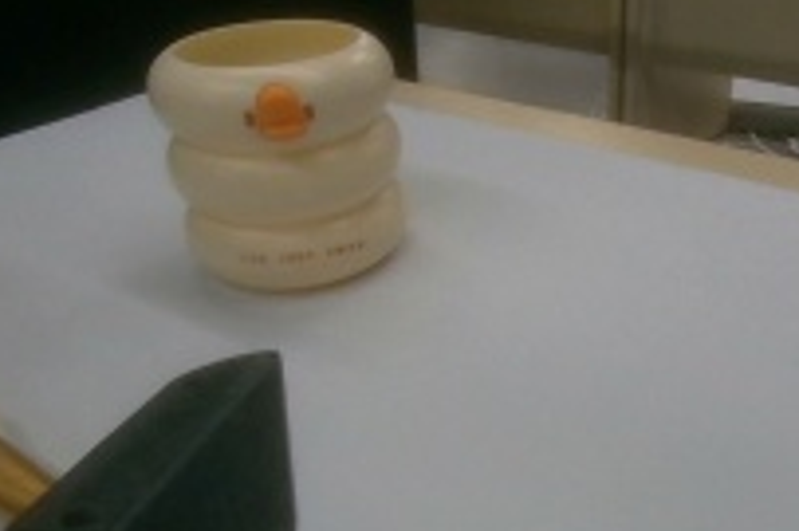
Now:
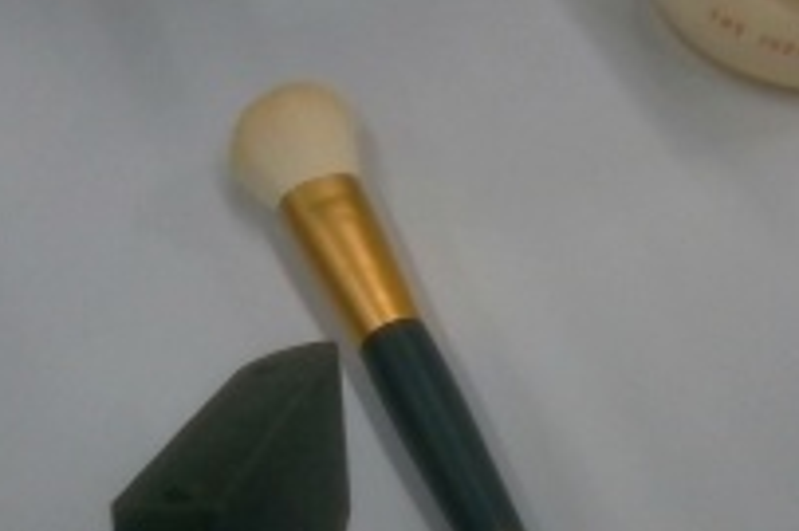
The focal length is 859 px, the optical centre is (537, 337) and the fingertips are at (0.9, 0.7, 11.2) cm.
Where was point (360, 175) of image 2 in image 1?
[3, 434]
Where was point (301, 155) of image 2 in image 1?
out of view
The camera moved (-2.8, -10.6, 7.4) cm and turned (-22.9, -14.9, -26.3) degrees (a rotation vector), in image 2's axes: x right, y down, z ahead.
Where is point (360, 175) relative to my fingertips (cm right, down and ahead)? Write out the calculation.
In image 1: (3, 434)
Lens distortion: small
With the camera's turn undone = (3, 434) rotated by (22.9, 14.9, 26.3) degrees = (329, -92)
Disparity in y = -92 - 175 = -267 px
Pixels from centre = -92 - 337 = -429 px
Depth = (focal length * move down - pixels from centre * move ahead) / disparity = (859 * (-10.6) - (-429) * 7.4) / (-267) = (-9105.4 - (-3174.6)) / (-267) = -5930.8 / (-267) = 22.2 cm
Right of the camera = (x - centre x) * depth / focal length = (360 - 537) * 22.2 / 859 = -4.6 cm
Down from the camera = (y - centre y) * depth / focal length = (175 - 337) * 22.2 / 859 = -4.2 cm
Offset = (right, down, depth) - fingertips = (-4.6, -4.2, 22.2) - (0.9, 0.7, 11.2) = (-5.5, -4.9, 11.0) cm
If I closed now, would that point be between the fingertips? no
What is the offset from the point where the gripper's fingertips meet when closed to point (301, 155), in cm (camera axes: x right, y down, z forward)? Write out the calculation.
In image 1: out of view, so can't triangulate
Estimated depth ~ 21.1 cm
Right of the camera = (x - centre x) * depth / focal length = (301 - 537) * 21.1 / 859 = -5.8 cm
Down from the camera = (y - centre y) * depth / focal length = (155 - 337) * 21.1 / 859 = -4.5 cm
Offset = (right, down, depth) - fingertips = (-5.8, -4.5, 21.1) - (0.9, 0.7, 11.2) = (-6.7, -5.2, 9.9) cm
If I closed now, would that point be between the fingertips? no
